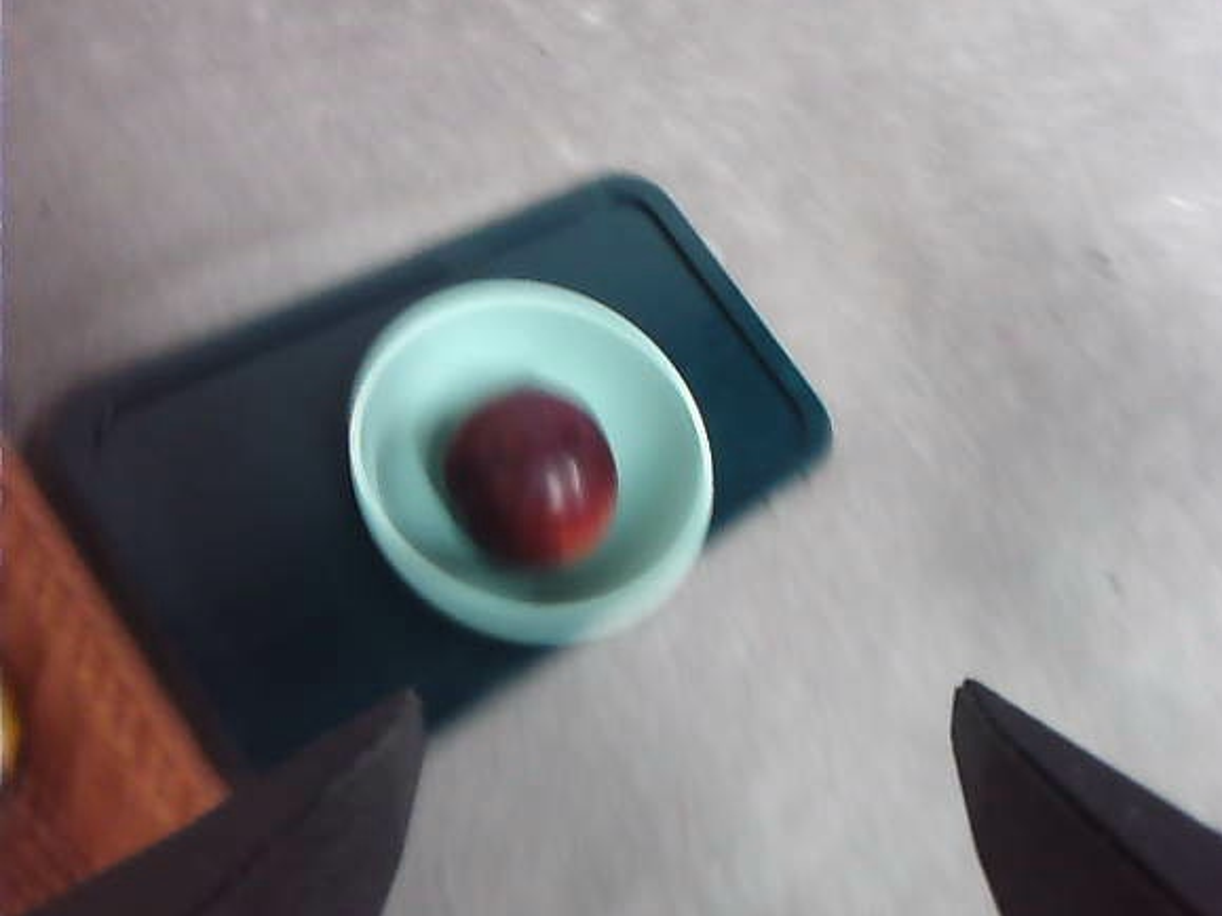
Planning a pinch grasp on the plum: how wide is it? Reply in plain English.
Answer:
Maybe 5.8 centimeters.
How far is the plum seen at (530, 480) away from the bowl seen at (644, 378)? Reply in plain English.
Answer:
Around 6.4 centimeters, point to point.
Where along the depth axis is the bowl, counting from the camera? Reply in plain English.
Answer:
It's roughly 35.9 centimeters from the lens.
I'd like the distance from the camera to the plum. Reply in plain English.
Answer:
I'd say 32.3 centimeters.
